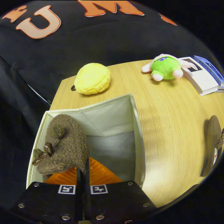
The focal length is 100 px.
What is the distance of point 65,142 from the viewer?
12.2 cm

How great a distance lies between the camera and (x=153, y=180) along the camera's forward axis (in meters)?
0.196

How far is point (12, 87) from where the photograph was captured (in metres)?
0.446

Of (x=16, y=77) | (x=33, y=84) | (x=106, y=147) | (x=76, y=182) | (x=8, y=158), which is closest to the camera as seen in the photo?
(x=76, y=182)

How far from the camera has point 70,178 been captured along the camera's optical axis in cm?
7.5

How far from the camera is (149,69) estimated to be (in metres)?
0.400

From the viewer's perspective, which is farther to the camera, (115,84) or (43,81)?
(43,81)

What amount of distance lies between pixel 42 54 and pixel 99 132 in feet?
2.293

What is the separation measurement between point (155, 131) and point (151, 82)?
0.243 meters

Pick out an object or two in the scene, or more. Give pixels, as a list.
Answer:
- open cream fabric box [139,137]

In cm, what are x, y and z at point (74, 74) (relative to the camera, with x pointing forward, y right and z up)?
(66.2, -25.3, 31.6)

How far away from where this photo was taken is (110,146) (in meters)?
0.268

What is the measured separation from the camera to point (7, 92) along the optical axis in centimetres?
41.5

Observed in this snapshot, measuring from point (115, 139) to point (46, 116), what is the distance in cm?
19.2

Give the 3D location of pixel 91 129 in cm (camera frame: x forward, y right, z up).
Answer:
(24.6, -5.0, -4.9)

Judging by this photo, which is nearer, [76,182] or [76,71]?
[76,182]

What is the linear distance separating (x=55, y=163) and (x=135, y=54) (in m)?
0.705

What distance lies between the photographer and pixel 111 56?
0.563m
